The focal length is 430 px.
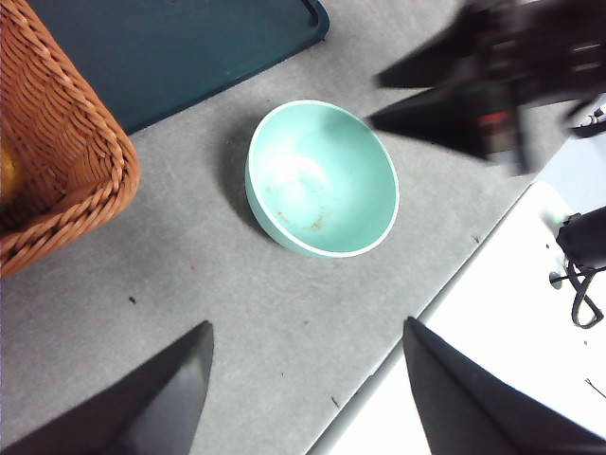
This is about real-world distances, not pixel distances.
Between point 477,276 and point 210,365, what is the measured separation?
1.159ft

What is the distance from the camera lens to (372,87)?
433 millimetres

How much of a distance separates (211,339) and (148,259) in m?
0.188

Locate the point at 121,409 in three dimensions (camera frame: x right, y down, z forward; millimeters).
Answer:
(-34, 33, 78)

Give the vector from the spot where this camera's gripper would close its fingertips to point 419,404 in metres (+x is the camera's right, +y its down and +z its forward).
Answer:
(0.026, 0.014, -0.016)

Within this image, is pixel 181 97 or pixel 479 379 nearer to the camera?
pixel 479 379

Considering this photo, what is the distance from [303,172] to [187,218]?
4.27 inches

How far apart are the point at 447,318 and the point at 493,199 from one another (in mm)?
154

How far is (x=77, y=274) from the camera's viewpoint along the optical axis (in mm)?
267

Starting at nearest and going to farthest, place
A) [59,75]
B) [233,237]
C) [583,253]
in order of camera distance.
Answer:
1. [59,75]
2. [233,237]
3. [583,253]

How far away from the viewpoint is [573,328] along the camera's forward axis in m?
0.452

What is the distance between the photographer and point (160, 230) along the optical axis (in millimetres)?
298

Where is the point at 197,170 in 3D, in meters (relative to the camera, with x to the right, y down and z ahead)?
(-0.085, -0.043, 0.323)

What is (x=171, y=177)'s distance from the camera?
31.2 centimetres

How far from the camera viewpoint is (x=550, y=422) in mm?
72

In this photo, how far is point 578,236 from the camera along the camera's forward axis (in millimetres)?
464

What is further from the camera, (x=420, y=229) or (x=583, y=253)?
(x=583, y=253)

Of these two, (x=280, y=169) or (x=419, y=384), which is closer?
(x=419, y=384)

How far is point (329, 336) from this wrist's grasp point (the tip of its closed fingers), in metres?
0.214

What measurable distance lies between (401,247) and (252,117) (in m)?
0.173

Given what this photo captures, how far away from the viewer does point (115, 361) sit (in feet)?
0.860

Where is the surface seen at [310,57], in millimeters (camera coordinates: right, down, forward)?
(0, -162, 408)

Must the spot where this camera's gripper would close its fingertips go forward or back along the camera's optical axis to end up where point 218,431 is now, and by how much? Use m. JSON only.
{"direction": "forward", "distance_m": 0.152}

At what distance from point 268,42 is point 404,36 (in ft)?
0.577

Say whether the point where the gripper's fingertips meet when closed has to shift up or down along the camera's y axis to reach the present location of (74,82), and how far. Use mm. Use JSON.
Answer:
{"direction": "up", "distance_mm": 110}

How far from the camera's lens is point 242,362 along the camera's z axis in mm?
295

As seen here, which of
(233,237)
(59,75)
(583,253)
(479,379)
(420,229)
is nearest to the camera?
(479,379)
